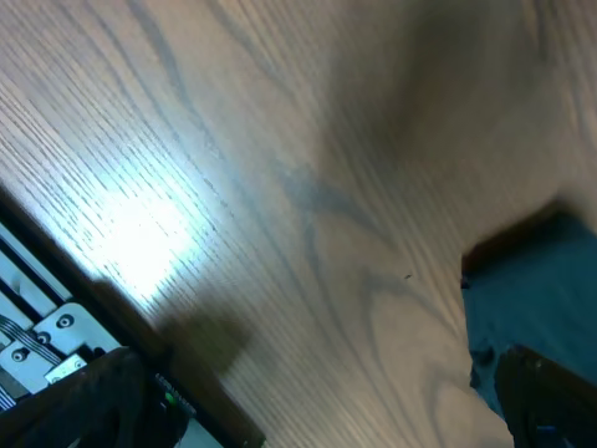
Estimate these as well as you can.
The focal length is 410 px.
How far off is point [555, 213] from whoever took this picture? About 334mm.
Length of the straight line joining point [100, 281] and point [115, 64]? About 157mm.
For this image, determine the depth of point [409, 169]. About 315mm.
